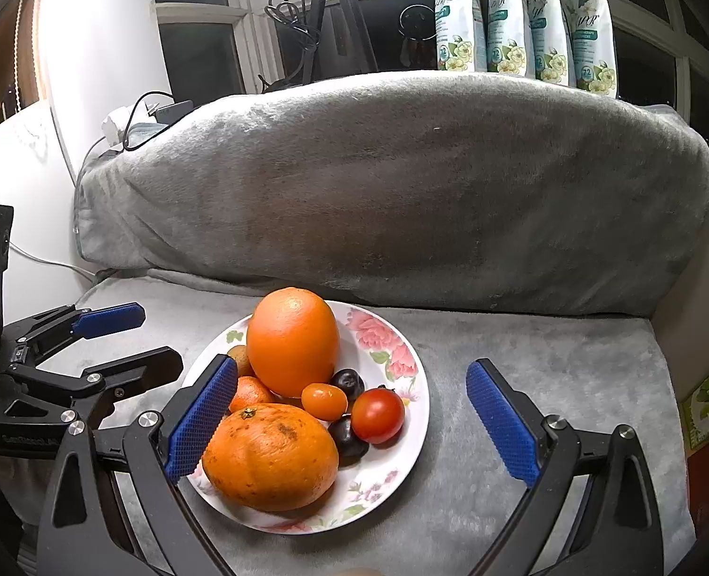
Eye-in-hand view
Q: which is nearer, the kumquat at pixel (325, 401) or the spot at pixel (300, 160)
A: The kumquat at pixel (325, 401) is nearer the lens.
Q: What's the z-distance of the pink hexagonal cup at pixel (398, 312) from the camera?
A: I don't see the pink hexagonal cup anywhere in the frame.
Q: Which object lies further away from the lens, the spot at pixel (359, 305) or the floral plate at pixel (409, 405)?
A: I think the spot at pixel (359, 305).
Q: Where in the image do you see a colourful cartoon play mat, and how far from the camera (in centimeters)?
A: I can't spot any colourful cartoon play mat.
Q: Is the spot at pixel (165, 175) nearer the camera than the cherry tomato at pixel (377, 415) is? True or false?
A: false
